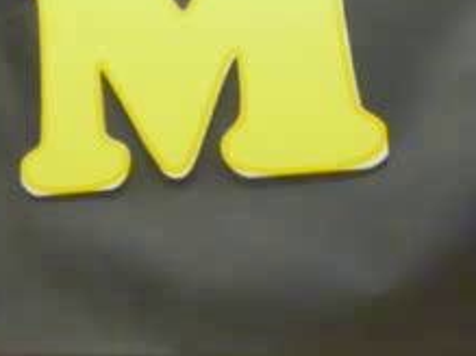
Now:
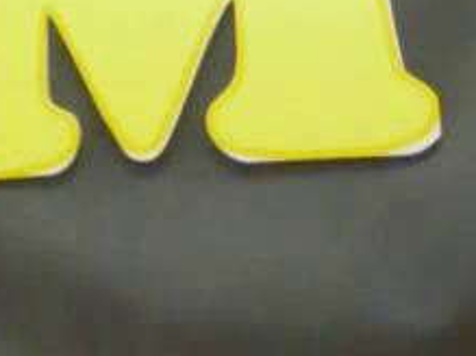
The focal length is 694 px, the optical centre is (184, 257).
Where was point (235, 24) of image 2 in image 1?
[239, 76]
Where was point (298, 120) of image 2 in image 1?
[286, 146]
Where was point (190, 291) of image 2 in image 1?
[213, 272]
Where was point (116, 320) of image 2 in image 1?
[160, 293]
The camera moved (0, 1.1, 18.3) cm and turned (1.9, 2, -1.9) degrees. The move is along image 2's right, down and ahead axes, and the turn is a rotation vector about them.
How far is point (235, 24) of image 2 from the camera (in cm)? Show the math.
Match in image 1: (239, 76)
Lens distortion: too large to triangulate
Depth ≈ 45.2 cm
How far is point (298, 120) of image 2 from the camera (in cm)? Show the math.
Match in image 1: (286, 146)
Lens distortion: too large to triangulate
Depth ≈ 44.1 cm
